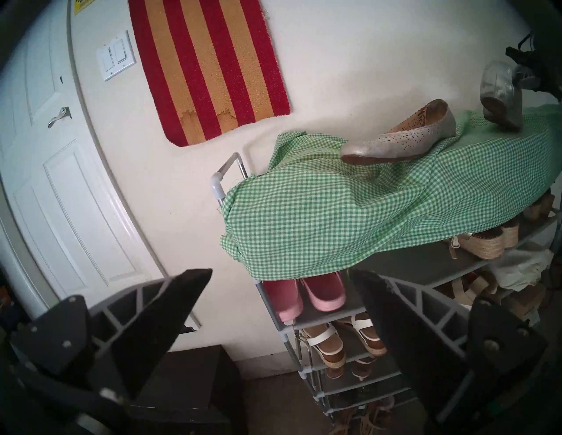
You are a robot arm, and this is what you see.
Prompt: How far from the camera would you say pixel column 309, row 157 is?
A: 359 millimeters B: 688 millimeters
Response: A

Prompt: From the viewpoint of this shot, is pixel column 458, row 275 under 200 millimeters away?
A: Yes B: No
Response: B

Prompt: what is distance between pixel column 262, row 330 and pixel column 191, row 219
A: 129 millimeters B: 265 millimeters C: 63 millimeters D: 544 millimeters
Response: D

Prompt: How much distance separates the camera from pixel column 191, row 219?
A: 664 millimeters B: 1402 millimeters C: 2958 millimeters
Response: A

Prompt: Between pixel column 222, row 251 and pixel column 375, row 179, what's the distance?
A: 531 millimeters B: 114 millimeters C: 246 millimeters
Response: A

